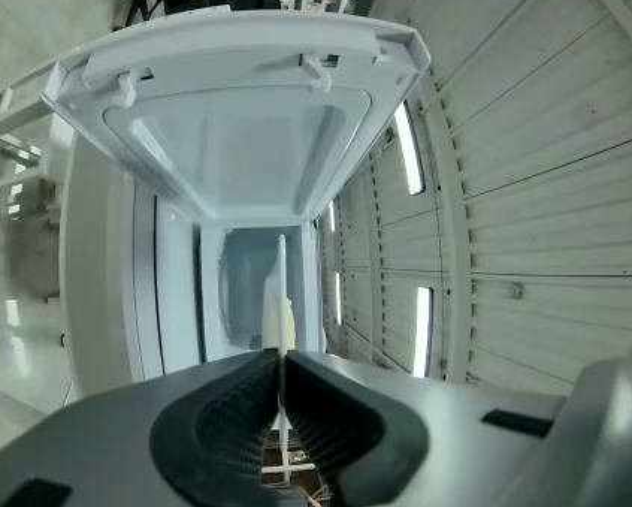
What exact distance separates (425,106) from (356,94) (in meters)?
2.756

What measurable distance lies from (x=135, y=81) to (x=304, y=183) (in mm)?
220

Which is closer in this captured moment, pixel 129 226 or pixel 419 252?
pixel 129 226

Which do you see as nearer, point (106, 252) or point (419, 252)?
point (106, 252)

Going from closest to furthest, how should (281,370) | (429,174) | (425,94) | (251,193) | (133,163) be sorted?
(281,370) → (133,163) → (251,193) → (425,94) → (429,174)

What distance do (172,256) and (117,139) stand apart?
21.6 centimetres

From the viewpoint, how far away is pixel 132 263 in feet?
0.677

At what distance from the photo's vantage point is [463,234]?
6.851 ft

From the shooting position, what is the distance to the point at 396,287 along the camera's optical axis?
3.418 meters

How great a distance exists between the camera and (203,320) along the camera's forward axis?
39.7 cm

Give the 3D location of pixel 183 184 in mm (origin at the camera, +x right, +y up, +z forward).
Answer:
(-161, 85, 237)

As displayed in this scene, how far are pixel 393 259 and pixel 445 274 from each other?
1.095 metres

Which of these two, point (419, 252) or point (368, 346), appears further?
point (368, 346)

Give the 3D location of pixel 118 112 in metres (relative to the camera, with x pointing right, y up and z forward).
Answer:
(-0.135, 0.100, 0.104)

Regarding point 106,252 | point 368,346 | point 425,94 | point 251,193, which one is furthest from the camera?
point 368,346

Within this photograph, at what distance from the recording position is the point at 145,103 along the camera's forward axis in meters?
0.107

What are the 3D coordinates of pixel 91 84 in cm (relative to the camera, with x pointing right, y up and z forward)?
(-13.1, 10.4, 7.3)

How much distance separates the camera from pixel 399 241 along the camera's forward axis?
3309 millimetres

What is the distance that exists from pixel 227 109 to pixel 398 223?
11.320 feet

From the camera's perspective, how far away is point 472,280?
2.072 m

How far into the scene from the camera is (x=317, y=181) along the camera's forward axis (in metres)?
0.269

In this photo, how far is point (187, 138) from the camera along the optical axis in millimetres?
161

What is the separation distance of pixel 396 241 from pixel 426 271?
77.4cm
